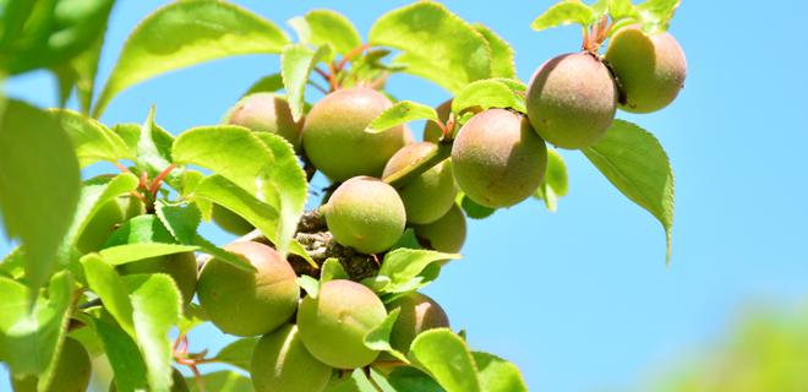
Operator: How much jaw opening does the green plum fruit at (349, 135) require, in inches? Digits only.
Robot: 1.4
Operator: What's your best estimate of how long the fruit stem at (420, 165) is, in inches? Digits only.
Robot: 1.0
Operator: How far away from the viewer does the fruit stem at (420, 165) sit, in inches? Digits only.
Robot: 10.4
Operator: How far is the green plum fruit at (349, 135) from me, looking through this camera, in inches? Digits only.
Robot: 11.0
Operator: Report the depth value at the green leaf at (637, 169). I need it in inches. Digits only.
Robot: 10.5
